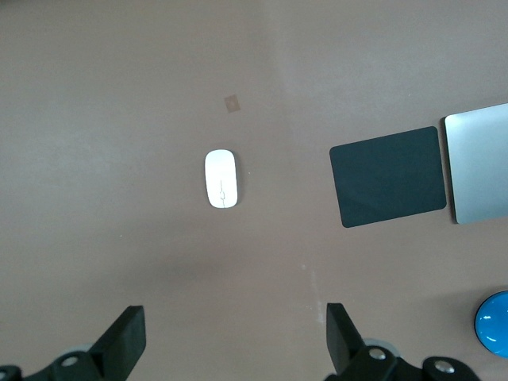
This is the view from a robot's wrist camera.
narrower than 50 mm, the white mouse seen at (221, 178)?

No

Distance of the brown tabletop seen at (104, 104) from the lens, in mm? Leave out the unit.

591

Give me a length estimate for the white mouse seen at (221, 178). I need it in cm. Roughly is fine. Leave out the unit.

11

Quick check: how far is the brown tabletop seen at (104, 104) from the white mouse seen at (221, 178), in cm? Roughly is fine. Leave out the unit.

27

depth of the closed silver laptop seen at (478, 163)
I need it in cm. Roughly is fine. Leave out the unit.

59

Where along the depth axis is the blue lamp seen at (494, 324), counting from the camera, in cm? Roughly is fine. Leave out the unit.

61

